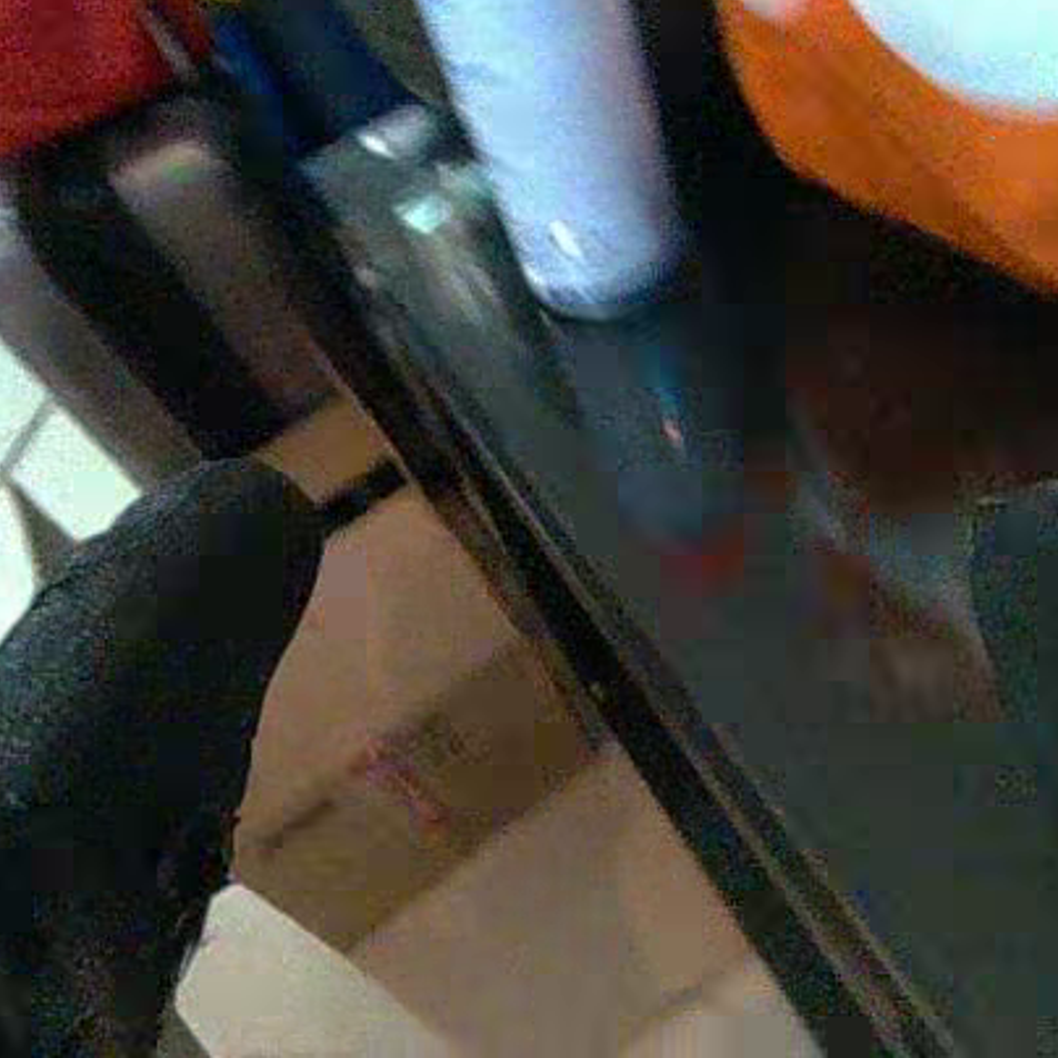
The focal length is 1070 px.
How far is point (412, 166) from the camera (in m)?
0.532
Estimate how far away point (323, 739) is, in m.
0.762
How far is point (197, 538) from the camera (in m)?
0.082
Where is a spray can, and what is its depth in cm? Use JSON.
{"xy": [530, 79], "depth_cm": 34.0}
